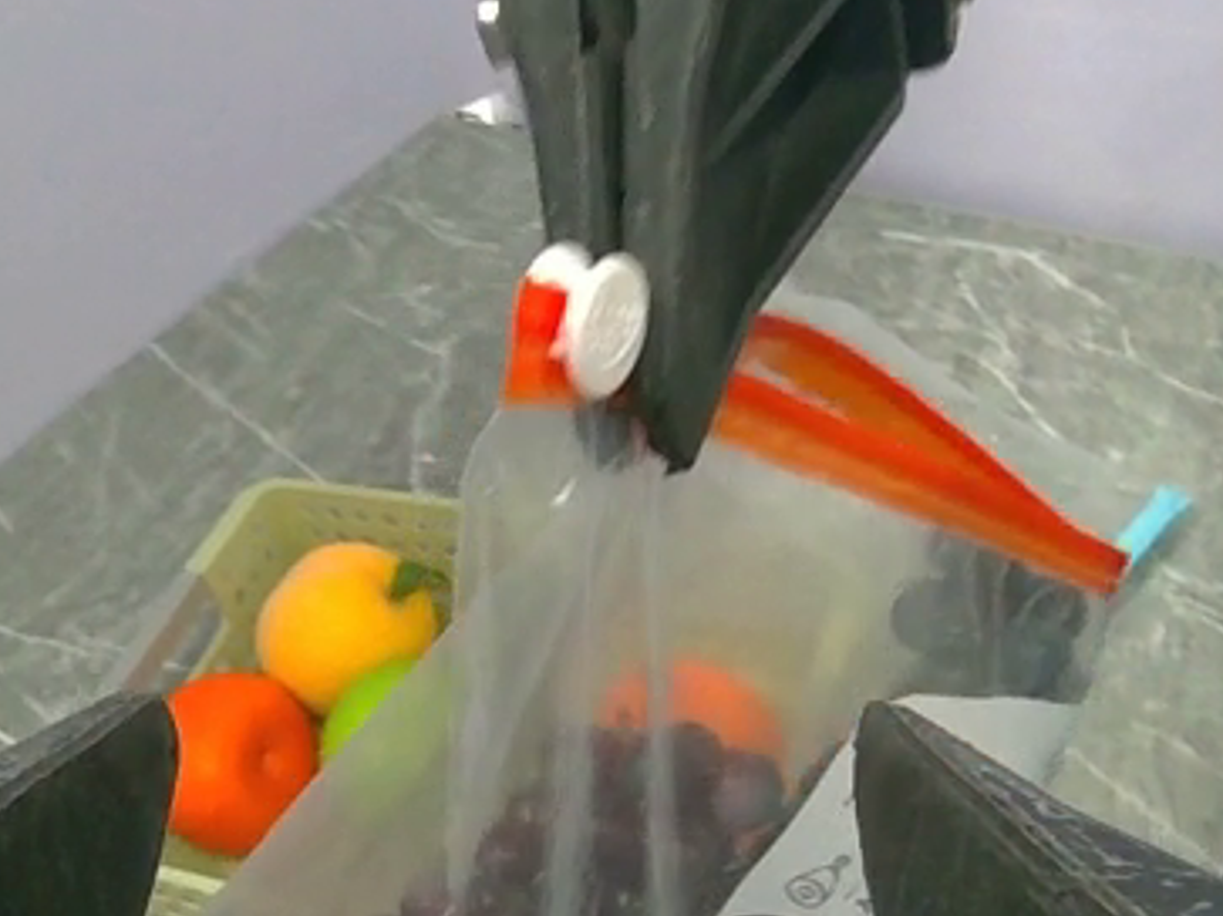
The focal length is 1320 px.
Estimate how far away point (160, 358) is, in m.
0.868
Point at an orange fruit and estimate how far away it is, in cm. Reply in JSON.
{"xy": [352, 607], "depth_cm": 57.6}
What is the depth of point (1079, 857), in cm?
10.1
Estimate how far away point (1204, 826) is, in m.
0.520
